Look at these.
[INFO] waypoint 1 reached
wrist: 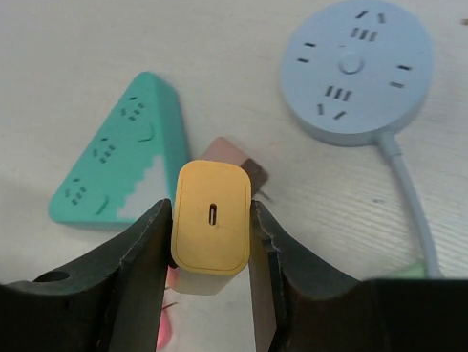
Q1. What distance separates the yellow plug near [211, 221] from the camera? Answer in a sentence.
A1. It's about 0.134 metres away.

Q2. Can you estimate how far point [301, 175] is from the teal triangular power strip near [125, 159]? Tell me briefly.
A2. Around 0.135 metres.

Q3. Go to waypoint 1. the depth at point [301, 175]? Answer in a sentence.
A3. The depth is 0.280 metres.

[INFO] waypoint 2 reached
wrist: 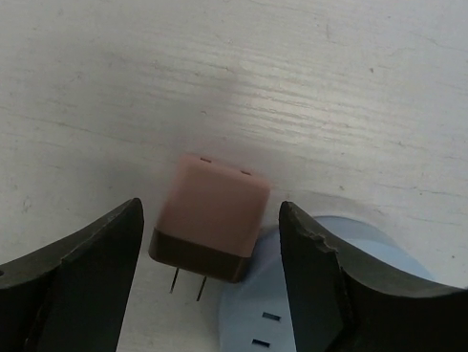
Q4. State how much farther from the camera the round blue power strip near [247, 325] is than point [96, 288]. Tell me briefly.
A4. Estimated 0.056 metres.

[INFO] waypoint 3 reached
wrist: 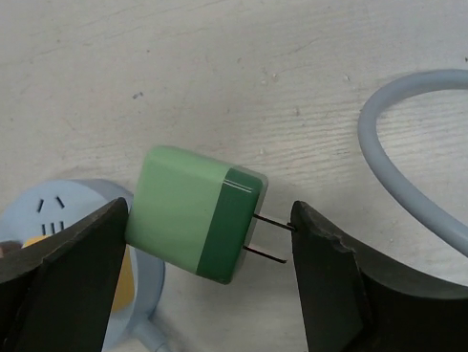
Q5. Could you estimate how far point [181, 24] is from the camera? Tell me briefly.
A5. Maybe 0.216 metres.

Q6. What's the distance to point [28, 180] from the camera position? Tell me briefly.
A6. 0.243 metres or so.

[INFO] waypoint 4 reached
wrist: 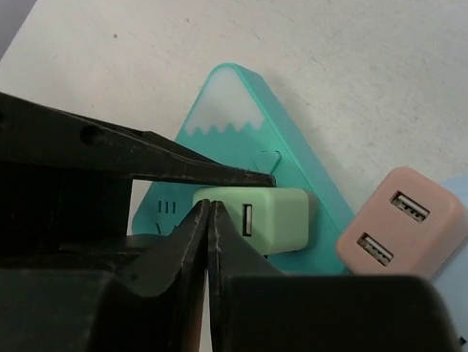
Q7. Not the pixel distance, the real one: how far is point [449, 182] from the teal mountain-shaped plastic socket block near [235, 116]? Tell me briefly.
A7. 0.110 metres

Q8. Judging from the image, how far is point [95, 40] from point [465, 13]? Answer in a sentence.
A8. That's roughly 0.363 metres.

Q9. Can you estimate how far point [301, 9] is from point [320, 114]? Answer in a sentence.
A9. My estimate is 0.085 metres.

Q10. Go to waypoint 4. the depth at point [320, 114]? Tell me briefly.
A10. Somewhere near 0.233 metres.

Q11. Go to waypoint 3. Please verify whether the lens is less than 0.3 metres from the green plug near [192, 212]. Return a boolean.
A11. true

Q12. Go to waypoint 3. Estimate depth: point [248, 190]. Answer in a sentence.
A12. Point [248, 190] sits about 0.125 metres away.

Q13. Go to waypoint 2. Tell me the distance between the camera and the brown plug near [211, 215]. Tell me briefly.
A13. Roughly 0.148 metres.

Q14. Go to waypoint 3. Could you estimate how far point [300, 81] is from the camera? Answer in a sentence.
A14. I'd estimate 0.197 metres.

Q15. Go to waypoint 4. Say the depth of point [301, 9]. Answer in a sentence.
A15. Its depth is about 0.262 metres.

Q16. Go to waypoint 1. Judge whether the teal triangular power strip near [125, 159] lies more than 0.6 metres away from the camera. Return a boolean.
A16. false

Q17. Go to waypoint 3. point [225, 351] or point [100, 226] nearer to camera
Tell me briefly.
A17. Going with point [100, 226].

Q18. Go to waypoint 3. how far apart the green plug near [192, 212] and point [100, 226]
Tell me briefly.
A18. Estimated: 0.031 metres.

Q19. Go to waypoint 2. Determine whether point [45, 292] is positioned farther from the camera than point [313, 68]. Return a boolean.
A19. false

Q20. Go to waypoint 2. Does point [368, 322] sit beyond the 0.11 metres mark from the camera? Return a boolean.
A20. false

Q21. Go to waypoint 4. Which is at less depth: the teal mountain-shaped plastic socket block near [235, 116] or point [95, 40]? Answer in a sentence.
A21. The nearer one is the teal mountain-shaped plastic socket block near [235, 116].

